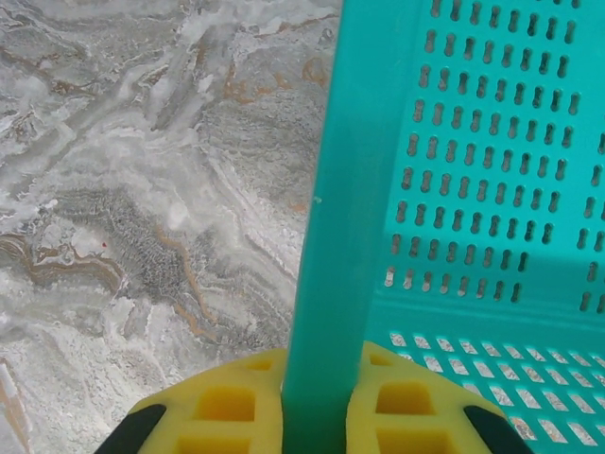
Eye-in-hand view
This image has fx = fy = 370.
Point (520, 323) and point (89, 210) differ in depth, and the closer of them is point (520, 323).
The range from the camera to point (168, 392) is 6.7 cm.
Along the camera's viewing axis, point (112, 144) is 20.7 cm out.
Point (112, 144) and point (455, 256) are 19.2 cm apart.
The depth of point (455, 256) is 17.8 cm.
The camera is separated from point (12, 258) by 20.7 cm.
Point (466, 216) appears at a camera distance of 17.6 cm.
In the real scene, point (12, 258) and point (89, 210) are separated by 5.2 cm, point to point.
